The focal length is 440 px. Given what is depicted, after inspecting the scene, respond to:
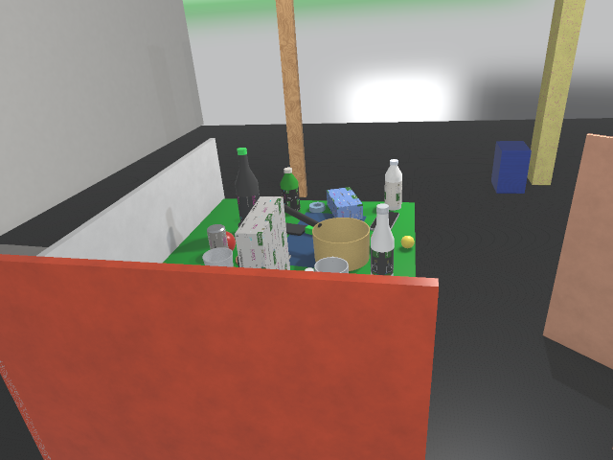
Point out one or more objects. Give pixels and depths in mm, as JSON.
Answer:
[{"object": "pot", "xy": [338, 234], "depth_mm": 1396}, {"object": "bottle", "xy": [394, 186], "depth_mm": 1581}]

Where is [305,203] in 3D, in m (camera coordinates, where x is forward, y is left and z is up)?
(1.735, 0.006, 0.104)

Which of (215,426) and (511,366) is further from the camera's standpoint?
(511,366)

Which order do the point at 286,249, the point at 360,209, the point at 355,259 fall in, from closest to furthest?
1. the point at 286,249
2. the point at 355,259
3. the point at 360,209

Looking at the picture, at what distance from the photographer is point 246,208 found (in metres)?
1.453

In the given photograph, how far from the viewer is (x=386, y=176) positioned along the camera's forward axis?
1584 mm

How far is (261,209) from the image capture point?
988 mm

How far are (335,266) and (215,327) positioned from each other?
0.560 m

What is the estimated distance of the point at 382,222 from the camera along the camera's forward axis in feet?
3.621

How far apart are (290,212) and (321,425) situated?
0.774m

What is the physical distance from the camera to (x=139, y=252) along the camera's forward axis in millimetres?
1265

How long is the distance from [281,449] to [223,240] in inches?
25.40

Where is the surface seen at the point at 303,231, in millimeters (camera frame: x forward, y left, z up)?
(1500, 11, -5)

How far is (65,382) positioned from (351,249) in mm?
749

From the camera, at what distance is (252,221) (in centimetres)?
93.2

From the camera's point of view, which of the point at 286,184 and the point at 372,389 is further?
the point at 286,184

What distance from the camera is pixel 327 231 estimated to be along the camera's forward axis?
4.531 ft

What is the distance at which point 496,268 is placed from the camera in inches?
95.39
